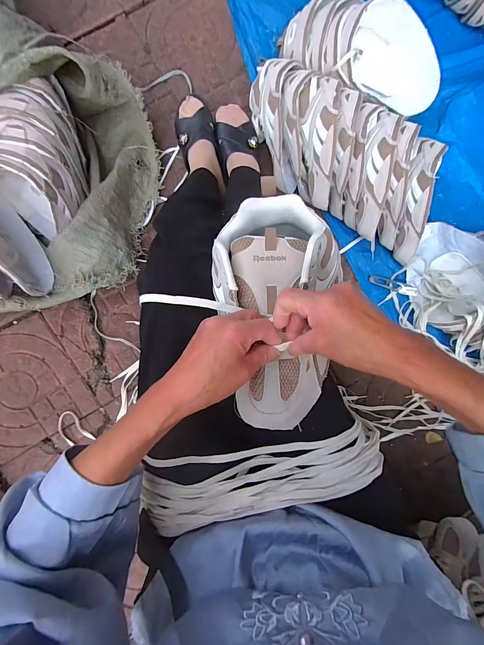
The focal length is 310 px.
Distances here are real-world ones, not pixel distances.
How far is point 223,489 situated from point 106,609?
139 mm

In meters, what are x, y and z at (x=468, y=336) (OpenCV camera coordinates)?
(0.466, 0.029, 0.636)

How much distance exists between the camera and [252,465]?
36.2cm

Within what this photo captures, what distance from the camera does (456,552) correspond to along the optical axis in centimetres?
54.7

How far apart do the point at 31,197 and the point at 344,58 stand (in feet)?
2.22

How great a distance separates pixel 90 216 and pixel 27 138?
14.6 cm

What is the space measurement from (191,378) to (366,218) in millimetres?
549

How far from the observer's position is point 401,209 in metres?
0.62

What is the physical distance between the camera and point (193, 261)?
353 millimetres

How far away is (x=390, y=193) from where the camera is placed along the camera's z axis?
0.62 m

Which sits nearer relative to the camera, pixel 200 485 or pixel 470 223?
pixel 200 485

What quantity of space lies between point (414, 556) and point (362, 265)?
21.61 inches

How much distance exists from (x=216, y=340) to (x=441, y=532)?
0.66 metres

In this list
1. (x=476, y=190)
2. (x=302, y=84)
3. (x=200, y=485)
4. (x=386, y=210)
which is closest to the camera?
(x=200, y=485)

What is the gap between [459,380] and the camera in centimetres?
22.9

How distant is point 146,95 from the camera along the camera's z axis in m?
0.71

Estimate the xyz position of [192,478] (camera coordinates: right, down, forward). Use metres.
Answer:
(-0.056, 0.177, 0.350)

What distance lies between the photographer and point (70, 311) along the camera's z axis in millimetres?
688

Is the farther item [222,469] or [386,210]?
[386,210]

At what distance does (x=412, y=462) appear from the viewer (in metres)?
0.70

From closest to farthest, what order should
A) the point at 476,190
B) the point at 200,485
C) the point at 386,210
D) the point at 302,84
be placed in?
the point at 200,485, the point at 302,84, the point at 386,210, the point at 476,190

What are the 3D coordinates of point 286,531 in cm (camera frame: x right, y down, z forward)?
(4.5, 21.2, 31.4)

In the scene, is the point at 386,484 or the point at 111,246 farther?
the point at 386,484
